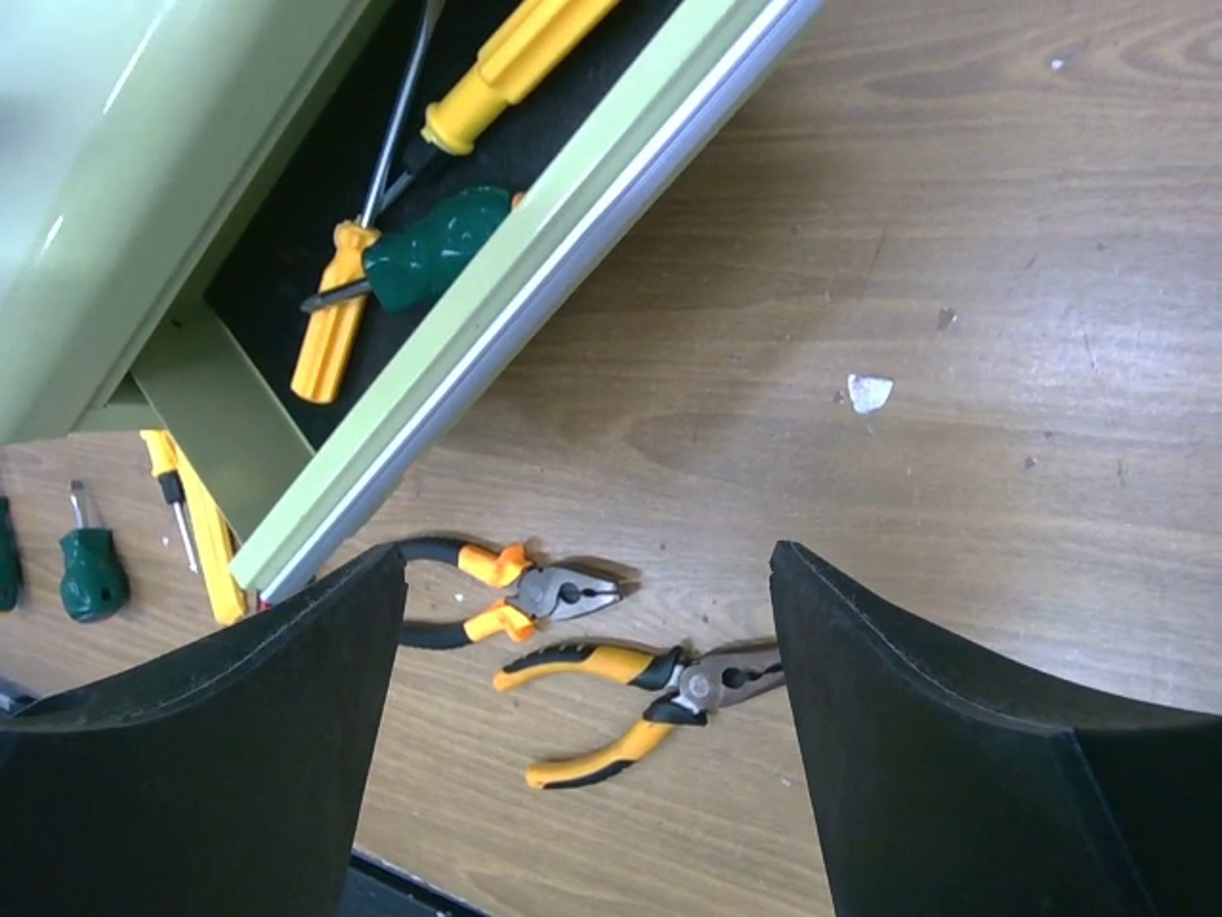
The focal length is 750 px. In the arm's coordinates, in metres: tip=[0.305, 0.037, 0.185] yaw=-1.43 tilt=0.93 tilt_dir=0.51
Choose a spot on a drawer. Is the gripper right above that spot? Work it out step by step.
Drawer: at (617, 138)
Spot straight below the gripper: (786, 497)
Offset right in the image ≈ -0.007 m
Offset up in the image ≈ 0.096 m
Image right, in the arm's axes = (cos(yaw), sin(yaw)) = (cos(-1.43), sin(-1.43)) = (0.140, -0.990)
Image up, in the arm's axes = (-sin(yaw), cos(yaw)) = (0.990, 0.140)
Move = offset right × image right + offset up × image up = -0.007 × (0.140, -0.990) + 0.096 × (0.990, 0.140) = (0.094, 0.020) m
New position = tip + move = (0.305, 0.037) + (0.094, 0.020) = (0.399, 0.057) m
Length of the move = √(0.094² + 0.020²) = 0.096 m
Lined up (within 0.02 m)? 0.096 ≥ 0.02, so no
